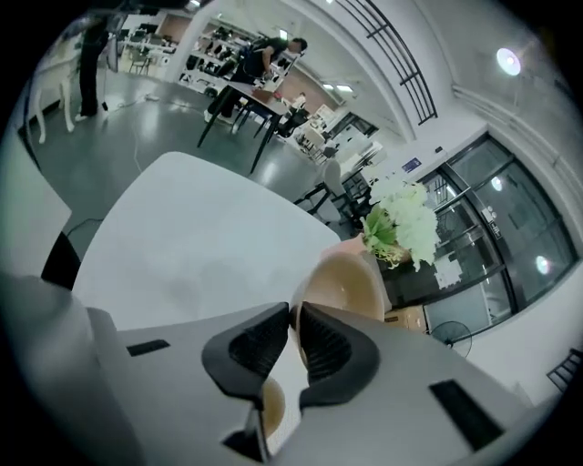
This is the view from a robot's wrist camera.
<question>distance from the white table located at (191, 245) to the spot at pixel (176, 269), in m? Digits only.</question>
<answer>0.05</answer>
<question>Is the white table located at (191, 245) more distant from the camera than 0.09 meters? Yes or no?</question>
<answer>yes</answer>
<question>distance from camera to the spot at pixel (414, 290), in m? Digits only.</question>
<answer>2.54</answer>
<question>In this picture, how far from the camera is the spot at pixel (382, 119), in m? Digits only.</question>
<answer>3.75</answer>
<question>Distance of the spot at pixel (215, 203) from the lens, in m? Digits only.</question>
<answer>0.28</answer>
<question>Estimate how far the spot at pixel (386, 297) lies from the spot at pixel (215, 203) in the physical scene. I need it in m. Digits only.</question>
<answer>3.94</answer>
